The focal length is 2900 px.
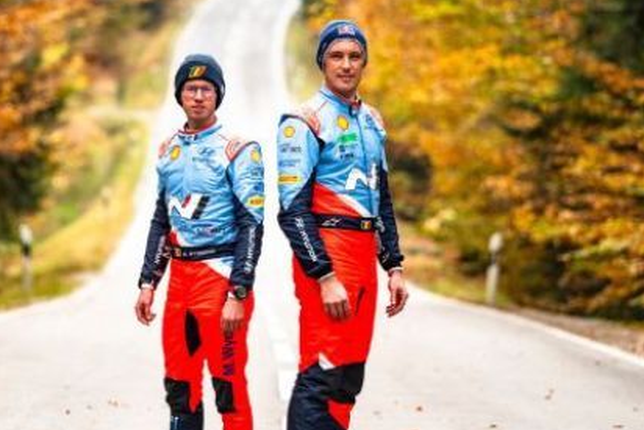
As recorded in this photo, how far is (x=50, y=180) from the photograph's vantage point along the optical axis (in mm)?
57514

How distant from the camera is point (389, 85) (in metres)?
53.2

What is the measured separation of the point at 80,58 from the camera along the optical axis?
57.4m

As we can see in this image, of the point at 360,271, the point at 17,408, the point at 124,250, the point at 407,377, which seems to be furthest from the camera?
the point at 124,250

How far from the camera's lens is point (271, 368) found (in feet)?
78.6

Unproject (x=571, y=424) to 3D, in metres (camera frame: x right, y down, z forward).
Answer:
(1.55, 1.30, 18.10)

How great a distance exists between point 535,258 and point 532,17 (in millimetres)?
5804

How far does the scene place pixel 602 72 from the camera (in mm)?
34249

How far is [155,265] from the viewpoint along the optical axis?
13.1 meters

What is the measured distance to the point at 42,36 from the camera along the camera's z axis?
5512 centimetres

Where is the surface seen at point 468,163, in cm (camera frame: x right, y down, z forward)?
(244, -86, 4856)

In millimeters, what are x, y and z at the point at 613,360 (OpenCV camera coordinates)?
(2508, 1251, 25121)

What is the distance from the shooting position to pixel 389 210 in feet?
43.1

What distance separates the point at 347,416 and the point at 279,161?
1.19 meters

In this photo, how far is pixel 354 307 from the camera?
1260 centimetres

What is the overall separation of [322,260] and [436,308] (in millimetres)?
25641

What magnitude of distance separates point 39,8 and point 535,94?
8.59m

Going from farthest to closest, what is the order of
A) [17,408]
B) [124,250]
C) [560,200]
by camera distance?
[124,250] > [560,200] > [17,408]

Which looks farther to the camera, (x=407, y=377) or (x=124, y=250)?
(x=124, y=250)

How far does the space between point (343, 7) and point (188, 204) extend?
5806cm

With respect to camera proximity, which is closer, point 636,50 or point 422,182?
point 636,50

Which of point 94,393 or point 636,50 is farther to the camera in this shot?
point 636,50

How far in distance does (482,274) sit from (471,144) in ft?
33.9
